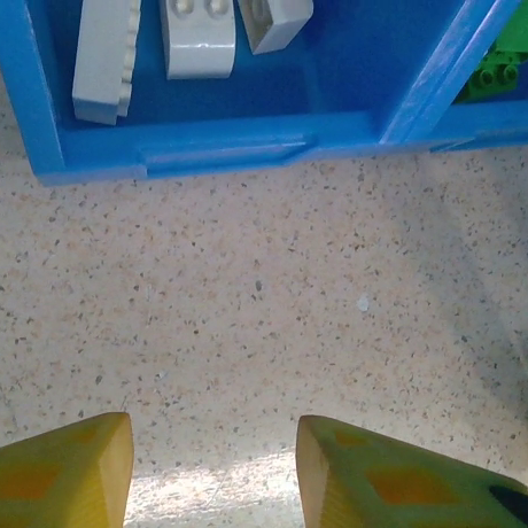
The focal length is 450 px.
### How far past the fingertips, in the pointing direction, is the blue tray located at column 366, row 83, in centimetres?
13.8 cm.

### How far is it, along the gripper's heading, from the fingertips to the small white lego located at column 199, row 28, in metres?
0.165 m.

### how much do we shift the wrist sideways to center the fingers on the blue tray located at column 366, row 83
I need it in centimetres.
Right: 6.3 cm.

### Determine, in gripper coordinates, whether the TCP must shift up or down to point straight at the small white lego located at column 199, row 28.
Up.

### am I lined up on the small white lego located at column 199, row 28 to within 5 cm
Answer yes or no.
No.

